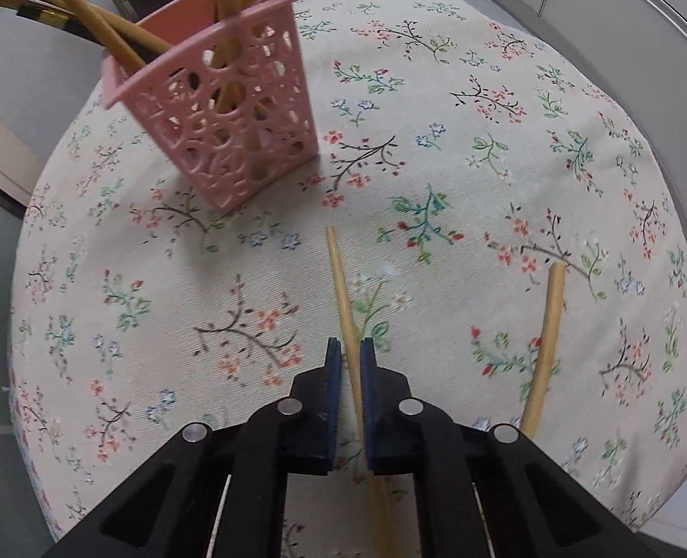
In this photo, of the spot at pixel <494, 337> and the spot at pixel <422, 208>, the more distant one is the spot at pixel <422, 208>.
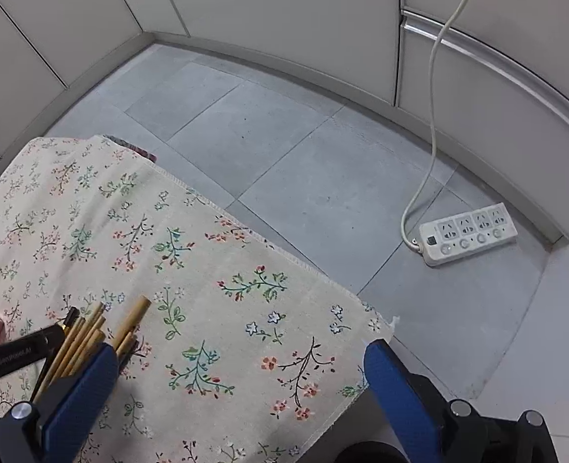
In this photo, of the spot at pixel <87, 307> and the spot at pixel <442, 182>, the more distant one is the spot at pixel <442, 182>.
